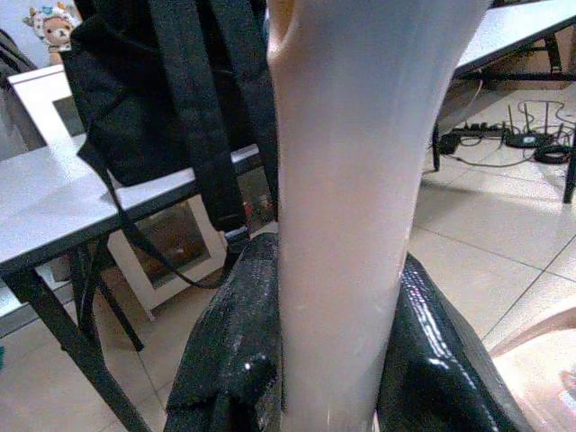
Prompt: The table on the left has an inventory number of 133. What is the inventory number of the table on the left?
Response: 133

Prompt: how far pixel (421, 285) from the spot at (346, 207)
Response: Around 0.021 m, point to point.

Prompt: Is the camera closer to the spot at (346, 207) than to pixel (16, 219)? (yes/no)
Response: Yes

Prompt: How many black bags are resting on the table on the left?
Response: There is one black bag on the table.

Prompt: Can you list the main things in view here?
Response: Tables, a black bag, a plush toy, cables, a white-framed cabinet, a pale smooth object, gripper fingers

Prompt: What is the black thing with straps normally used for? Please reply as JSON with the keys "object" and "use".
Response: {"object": "black bag", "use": "carrying belongings"}

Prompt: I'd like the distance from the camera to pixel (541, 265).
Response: Roughly 1.048 m.

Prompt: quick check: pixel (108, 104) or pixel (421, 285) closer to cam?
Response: Pretty sure it's pixel (421, 285).

